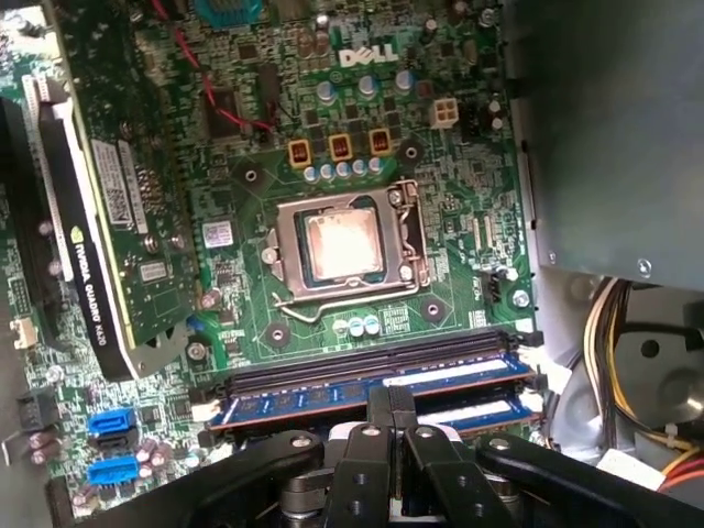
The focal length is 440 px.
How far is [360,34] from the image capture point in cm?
19.6

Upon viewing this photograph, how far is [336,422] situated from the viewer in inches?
7.37

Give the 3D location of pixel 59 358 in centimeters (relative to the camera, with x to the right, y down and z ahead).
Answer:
(-13.7, 4.2, 20.1)

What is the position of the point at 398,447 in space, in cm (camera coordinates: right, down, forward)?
(1.3, 5.1, 12.3)

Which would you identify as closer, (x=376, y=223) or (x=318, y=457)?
(x=318, y=457)

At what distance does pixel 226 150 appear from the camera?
0.649 ft

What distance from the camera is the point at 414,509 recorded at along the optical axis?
0.11 meters

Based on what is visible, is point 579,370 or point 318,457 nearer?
point 318,457

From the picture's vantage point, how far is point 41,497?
201mm

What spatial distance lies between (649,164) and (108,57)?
7.14 inches

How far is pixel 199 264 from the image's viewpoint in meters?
0.20

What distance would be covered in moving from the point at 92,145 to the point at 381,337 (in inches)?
5.51

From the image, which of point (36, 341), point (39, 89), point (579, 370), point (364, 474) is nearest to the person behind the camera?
point (364, 474)

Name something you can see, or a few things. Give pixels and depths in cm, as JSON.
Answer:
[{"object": "graphics card", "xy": [83, 220], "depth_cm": 12.9}, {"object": "CPU socket", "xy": [340, 246], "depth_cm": 19.9}]

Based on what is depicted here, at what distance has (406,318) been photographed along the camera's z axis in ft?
0.68

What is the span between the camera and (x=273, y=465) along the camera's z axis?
3.89 inches

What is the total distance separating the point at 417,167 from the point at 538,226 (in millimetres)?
67

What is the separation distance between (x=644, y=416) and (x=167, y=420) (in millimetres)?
246
